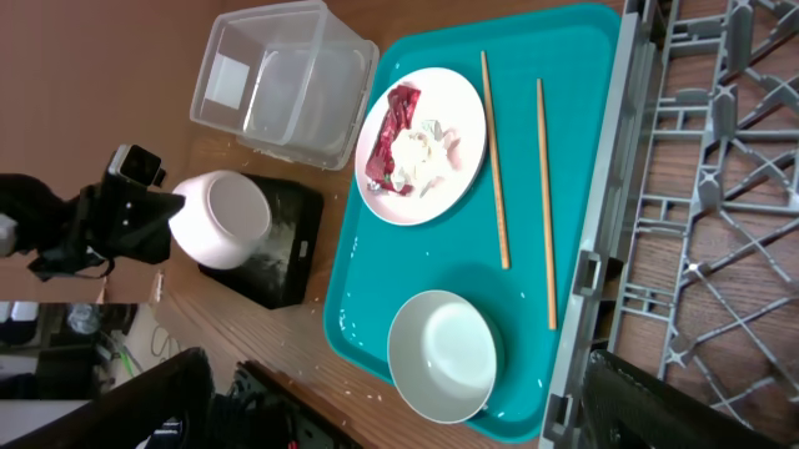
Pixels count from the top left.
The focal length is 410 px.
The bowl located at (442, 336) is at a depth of 42.0 centimeters.
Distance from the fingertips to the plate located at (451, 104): 40.5 centimeters.
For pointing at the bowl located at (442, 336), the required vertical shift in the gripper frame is down.
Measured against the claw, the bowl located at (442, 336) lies right.
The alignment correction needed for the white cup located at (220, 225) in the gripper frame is 18.8 centimeters left and 10.8 centimeters down.
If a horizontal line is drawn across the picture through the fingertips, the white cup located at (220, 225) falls above it.
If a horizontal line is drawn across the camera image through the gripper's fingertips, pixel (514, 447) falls below it.
